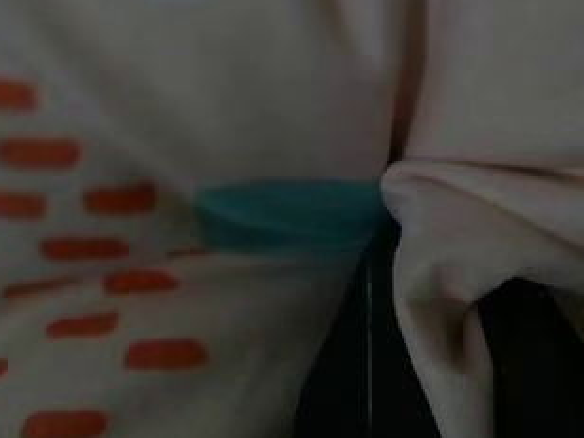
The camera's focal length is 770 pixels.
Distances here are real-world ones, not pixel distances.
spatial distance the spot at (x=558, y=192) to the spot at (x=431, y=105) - 1.6 cm.
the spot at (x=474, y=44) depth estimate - 7.1 cm.
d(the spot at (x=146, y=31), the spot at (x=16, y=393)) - 4.3 cm.
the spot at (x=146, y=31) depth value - 7.2 cm.
